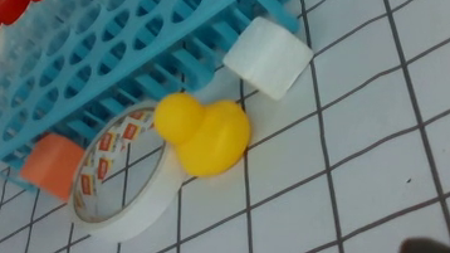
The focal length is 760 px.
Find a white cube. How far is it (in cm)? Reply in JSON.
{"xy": [267, 56], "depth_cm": 38.8}
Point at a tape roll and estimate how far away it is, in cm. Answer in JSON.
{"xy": [116, 224], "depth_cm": 41.3}
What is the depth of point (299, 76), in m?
0.398
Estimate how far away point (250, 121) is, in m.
0.404
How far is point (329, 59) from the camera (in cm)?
39.0
